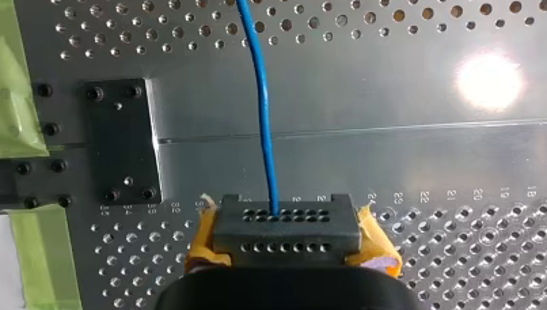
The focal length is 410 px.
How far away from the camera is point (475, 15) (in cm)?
28.9

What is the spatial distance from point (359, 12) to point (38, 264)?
335mm

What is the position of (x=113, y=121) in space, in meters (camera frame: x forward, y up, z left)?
(0.321, 0.026, 0.124)

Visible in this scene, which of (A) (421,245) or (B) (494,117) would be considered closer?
(B) (494,117)

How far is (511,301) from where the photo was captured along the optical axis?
334mm

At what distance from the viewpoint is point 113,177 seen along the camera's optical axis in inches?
13.03

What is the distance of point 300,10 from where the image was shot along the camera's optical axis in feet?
0.97

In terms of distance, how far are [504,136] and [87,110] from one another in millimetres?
317

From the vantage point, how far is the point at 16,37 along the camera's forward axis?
0.32 metres

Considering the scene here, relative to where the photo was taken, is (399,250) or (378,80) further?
(399,250)

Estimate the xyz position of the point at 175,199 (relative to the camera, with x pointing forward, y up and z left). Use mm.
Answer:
(334, -36, 80)

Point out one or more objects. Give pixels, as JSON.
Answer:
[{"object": "black block", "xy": [288, 220]}]

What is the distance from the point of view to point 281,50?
0.30 metres

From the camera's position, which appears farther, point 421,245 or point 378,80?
point 421,245

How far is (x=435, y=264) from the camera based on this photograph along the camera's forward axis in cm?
33.1

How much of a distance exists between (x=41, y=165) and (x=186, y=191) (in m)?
0.12

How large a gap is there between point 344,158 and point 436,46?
103 mm

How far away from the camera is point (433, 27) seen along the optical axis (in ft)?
0.96
